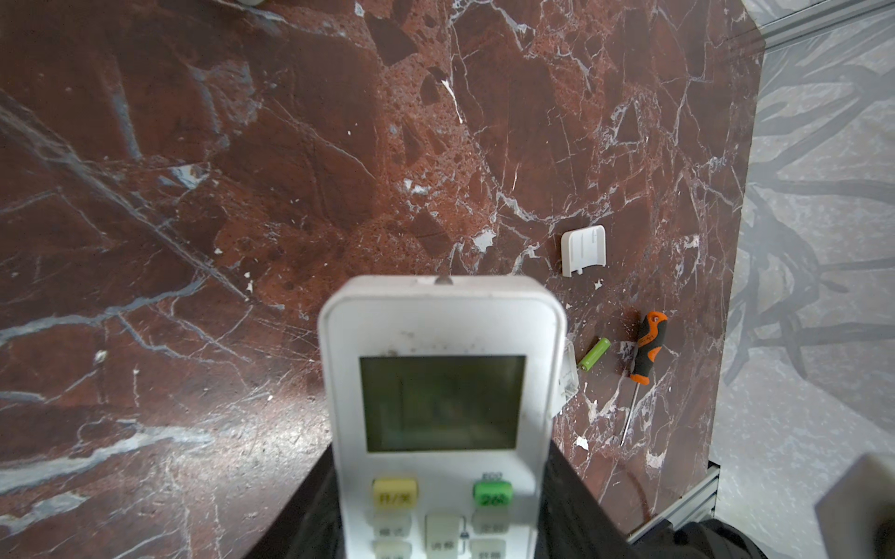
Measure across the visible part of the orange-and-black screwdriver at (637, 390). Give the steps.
True span ≈ 15.1 cm
Opposite edges: (625, 439), (657, 312)
Span in pixels = √((657 − 625)² + (439 − 312)²) = 131 px
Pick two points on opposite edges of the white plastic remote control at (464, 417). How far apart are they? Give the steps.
True span ≈ 5.3 cm
Opposite edges: (330, 417), (552, 417)
Span in pixels = 552 − 330 = 222 px
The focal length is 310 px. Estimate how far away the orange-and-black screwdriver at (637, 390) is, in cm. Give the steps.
Depth = focal length × true span ÷ span in pixels = 310 × 15.1 ÷ 131 = 35.7 cm
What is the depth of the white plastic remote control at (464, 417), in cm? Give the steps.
Depth = focal length × true span ÷ span in pixels = 310 × 5.3 ÷ 222 = 7.4 cm
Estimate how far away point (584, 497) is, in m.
0.07
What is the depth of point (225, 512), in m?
0.16
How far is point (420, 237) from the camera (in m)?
0.20
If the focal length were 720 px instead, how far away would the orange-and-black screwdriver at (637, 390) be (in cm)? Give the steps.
Depth = focal length × true span ÷ span in pixels = 720 × 15.1 ÷ 131 = 83.0 cm
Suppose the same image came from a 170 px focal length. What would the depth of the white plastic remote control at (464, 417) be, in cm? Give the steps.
Depth = focal length × true span ÷ span in pixels = 170 × 5.3 ÷ 222 = 4.1 cm
